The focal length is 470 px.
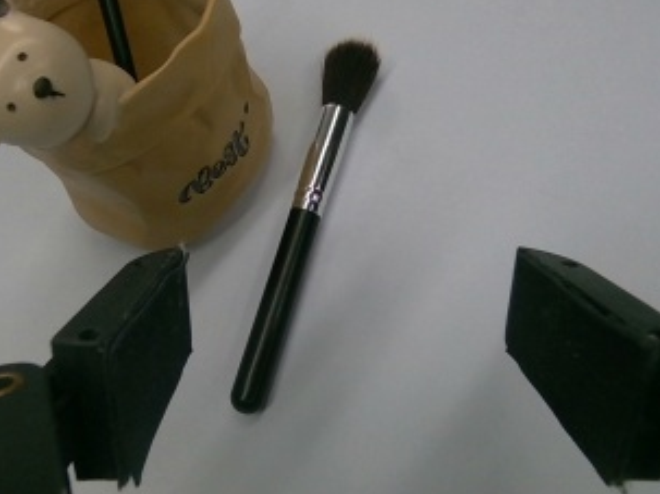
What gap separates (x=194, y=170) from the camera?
14.9 cm

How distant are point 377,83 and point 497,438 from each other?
0.14 metres

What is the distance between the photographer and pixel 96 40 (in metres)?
0.16

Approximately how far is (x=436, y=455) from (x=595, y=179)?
0.378ft

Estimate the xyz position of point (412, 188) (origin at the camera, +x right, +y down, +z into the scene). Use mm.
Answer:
(32, -23, 185)

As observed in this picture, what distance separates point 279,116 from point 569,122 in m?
0.12

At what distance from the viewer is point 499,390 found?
0.518ft

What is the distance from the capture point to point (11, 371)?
6.4 centimetres

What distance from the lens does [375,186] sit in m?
0.19

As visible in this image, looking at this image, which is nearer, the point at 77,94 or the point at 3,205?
the point at 77,94

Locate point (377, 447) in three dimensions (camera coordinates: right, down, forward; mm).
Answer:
(15, 65, 155)

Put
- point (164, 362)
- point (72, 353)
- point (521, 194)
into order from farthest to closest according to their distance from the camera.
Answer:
point (521, 194)
point (164, 362)
point (72, 353)

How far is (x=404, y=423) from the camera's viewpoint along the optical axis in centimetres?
15.7

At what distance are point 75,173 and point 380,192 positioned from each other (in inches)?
4.22

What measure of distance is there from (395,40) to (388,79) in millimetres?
21

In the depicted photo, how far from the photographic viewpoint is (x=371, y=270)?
17.5cm

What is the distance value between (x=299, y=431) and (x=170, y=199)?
0.09 meters

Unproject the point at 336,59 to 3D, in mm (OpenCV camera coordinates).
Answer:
(2, -75, 189)

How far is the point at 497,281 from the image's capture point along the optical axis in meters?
0.17

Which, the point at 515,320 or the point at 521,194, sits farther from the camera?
the point at 521,194

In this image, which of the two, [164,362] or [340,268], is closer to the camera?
[164,362]

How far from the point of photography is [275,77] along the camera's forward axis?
20.9cm

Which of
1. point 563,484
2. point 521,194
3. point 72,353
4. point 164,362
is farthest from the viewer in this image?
point 521,194
